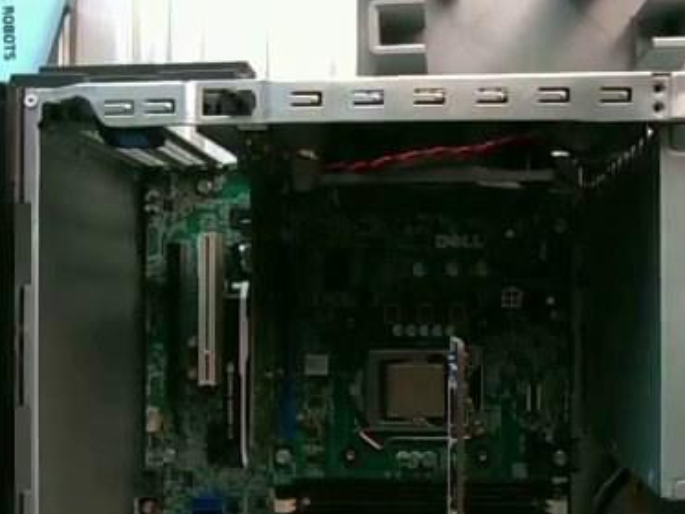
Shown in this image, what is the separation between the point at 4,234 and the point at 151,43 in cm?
21.7

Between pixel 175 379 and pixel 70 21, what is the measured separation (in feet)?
0.75

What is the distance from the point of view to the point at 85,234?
14.66 inches

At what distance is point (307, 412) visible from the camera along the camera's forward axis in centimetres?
41.2

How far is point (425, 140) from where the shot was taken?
0.27 meters

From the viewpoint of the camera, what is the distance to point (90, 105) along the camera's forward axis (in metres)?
0.28

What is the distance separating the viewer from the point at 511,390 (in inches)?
15.70

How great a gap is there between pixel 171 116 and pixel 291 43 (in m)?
0.19

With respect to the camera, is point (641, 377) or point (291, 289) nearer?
point (641, 377)

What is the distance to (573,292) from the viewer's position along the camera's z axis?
40.2cm

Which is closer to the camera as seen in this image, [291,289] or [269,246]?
[269,246]

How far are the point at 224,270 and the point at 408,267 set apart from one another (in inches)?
4.06

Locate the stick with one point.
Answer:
[456,437]

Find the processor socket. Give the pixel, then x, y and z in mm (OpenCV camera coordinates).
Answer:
(415,388), at (41, 73, 401)

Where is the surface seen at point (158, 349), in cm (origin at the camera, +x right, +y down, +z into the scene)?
(-10.4, 5.4, 42.7)

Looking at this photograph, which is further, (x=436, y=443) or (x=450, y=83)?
(x=436, y=443)

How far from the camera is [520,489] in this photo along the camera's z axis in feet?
1.28

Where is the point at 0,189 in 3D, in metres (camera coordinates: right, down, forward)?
(-0.123, -0.024, 0.278)

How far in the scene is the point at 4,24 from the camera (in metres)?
0.43
